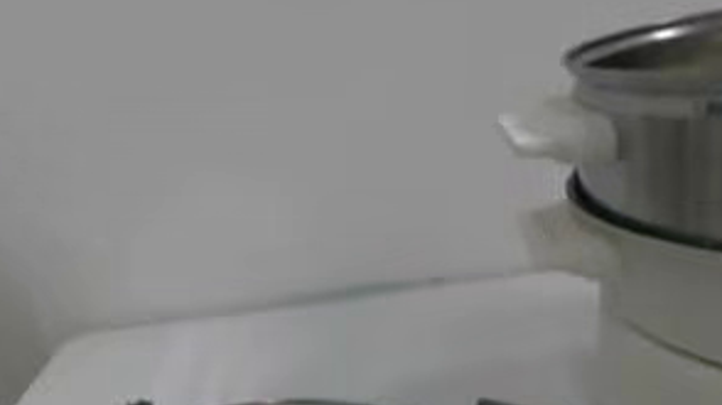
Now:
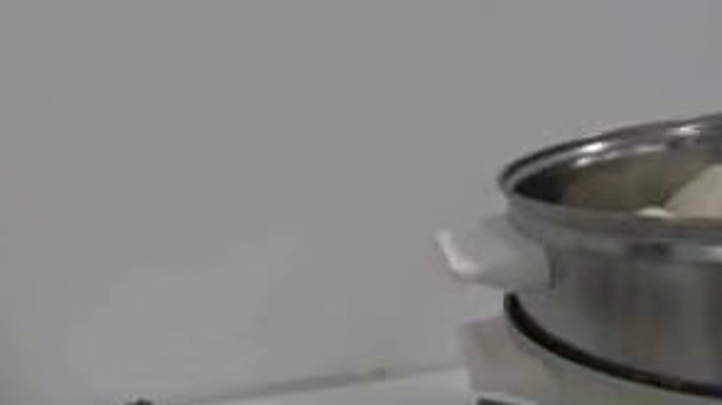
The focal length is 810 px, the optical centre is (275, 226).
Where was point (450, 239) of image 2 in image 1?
[512, 120]
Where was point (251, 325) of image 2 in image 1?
[306, 231]
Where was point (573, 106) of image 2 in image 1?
[641, 3]
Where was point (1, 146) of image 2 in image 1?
[57, 52]
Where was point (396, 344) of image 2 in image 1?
[452, 251]
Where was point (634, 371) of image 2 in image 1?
[704, 239]
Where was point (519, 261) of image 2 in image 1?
[584, 133]
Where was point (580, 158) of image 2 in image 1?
[652, 42]
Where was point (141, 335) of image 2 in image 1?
[197, 241]
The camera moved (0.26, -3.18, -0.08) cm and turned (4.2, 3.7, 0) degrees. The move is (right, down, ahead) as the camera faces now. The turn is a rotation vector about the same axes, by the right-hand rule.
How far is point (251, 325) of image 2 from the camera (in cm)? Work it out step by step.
In image 1: (306, 231)
Lens distortion: small
Corrected for the turn = (306, 231) rotated by (-4.2, -3.7, 0) degrees = (254, 291)
Parallax in y = 291 - 325 = -34 px
Pixels from centre = 291 - 226 = 65 px
Depth = (focal length · move down - pixels from centre · move ahead) / parallax = (810 · (-3.18) - 65 · (-0.08)) / (-34) = (-2575.8 - (-5.2)) / (-34) = -2570.6 / (-34) = 75.6 cm
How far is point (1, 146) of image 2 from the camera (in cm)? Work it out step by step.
In image 1: (57, 52)
Lens distortion: small
Corrected for the turn = (57, 52) rotated by (-4.2, -3.7, 0) degrees = (3, 110)
Parallax in y = 110 - 146 = -36 px
Pixels from centre = 110 - 226 = -116 px
Depth = (focal length · move down - pixels from centre · move ahead) / parallax = (810 · (-3.18) - (-116) · (-0.08)) / (-36) = (-2575.8 - 9.28) / (-36) = -2585.08 / (-36) = 71.8 cm
